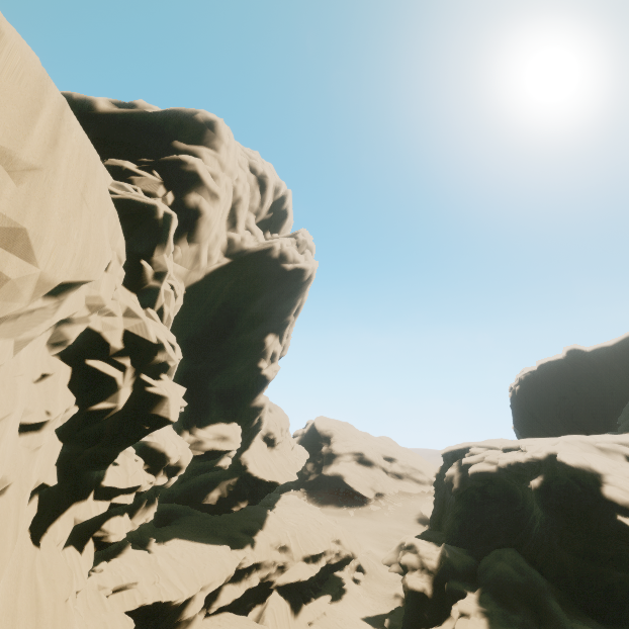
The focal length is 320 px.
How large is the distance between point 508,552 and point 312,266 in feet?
103

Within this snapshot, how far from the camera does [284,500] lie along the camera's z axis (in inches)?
2360

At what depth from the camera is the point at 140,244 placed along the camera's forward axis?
14.7m

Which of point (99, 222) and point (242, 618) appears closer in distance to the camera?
point (99, 222)

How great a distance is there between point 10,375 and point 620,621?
38179 millimetres

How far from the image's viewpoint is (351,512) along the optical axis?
73278mm

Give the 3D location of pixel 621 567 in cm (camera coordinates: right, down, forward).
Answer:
(2080, 1720, 2201)

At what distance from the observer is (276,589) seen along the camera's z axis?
33.1 meters

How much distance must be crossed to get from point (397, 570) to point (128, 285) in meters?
43.1

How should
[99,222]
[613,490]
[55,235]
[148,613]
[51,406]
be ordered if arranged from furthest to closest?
[613,490] > [148,613] > [51,406] > [99,222] > [55,235]

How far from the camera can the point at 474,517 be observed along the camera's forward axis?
3292 centimetres

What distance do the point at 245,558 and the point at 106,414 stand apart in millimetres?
27531

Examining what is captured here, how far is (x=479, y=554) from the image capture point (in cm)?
3010

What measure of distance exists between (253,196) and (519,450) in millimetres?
36408

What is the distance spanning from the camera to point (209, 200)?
903 inches

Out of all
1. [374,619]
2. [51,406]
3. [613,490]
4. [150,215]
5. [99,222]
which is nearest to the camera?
[99,222]

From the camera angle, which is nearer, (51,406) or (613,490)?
(51,406)

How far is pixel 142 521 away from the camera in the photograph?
21468 mm

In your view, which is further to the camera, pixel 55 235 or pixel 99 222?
pixel 99 222

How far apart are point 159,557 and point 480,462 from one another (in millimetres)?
31835

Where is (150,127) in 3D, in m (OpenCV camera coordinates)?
(-11.27, -12.76, 22.11)

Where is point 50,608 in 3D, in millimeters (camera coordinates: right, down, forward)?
(-7860, 8715, 9539)

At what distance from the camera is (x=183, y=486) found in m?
34.1
